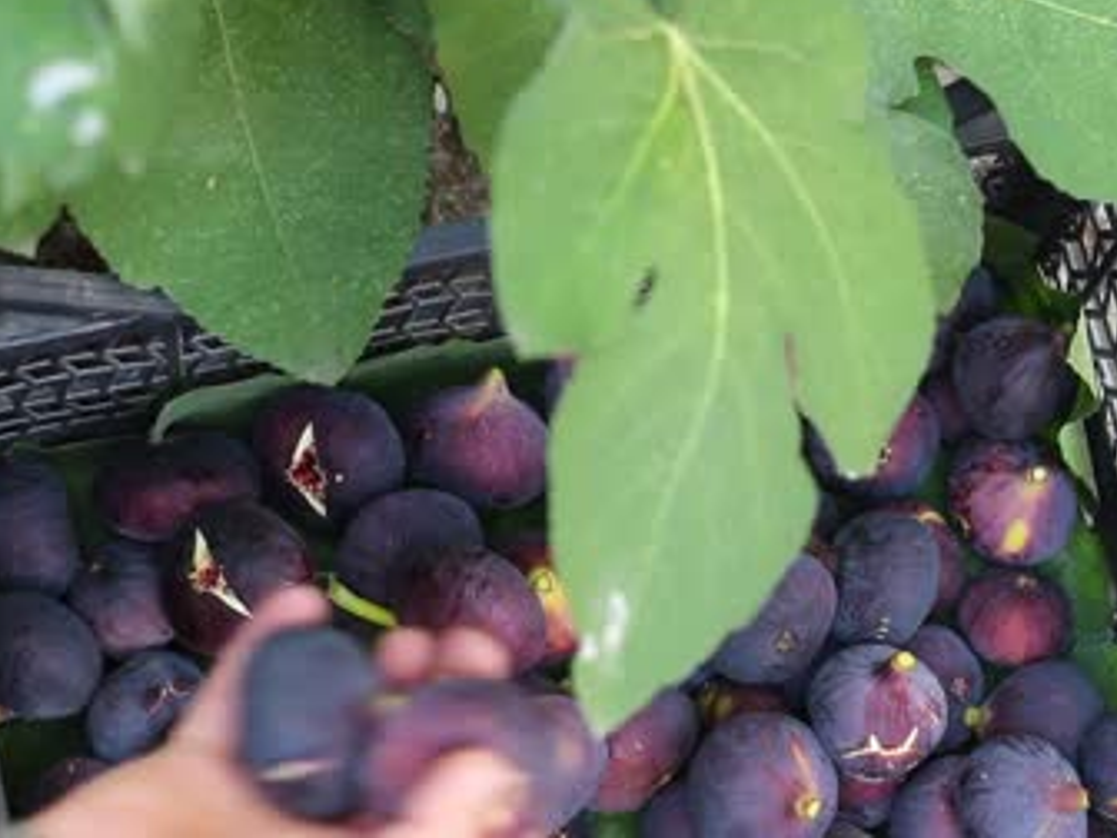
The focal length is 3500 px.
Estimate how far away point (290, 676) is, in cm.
93.8
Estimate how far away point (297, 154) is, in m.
1.173
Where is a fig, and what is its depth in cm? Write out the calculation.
Position in the image: (307, 719)
Endpoints: (307, 630), (307, 816)
Apparent span = 816 − 630 = 186 px
Actual span ≈ 5.0 cm
Depth = focal length × actual span / apparent span = 3500 × 5.0 / 186 = 94.1 cm
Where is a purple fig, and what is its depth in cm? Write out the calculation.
Position in the image: (174, 483)
Endpoints: (98, 507), (254, 460)
Apparent span = √((254 − 98)² + (507 − 460)²) = 163 px
Actual span ≈ 5.8 cm
Depth = focal length × actual span / apparent span = 3500 × 5.8 / 163 = 124.5 cm
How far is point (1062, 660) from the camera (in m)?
1.342
